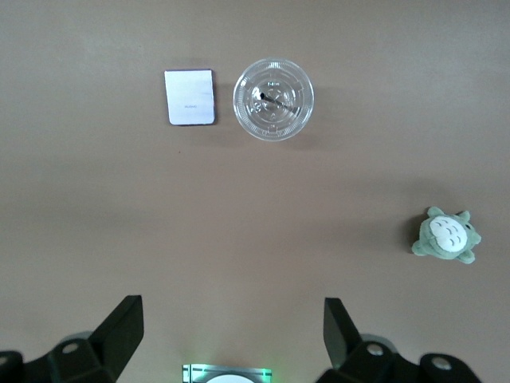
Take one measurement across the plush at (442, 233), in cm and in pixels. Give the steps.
Physical size: about 10.6 cm
Edge pixels: (420, 229), (479, 240)
Size in pixels = sqrt((479 - 420)^2 + (240 - 229)^2) = 60 px
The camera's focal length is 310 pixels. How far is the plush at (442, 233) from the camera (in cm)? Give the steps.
Distance = focal length * physical size / size in pixels = 310 * 10.6 / 60 = 54.8 cm
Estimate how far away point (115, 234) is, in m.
0.58
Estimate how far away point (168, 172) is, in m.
0.55
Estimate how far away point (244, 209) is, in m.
0.57
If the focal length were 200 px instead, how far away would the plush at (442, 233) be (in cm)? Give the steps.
Distance = focal length * physical size / size in pixels = 200 * 10.6 / 60 = 35.3 cm
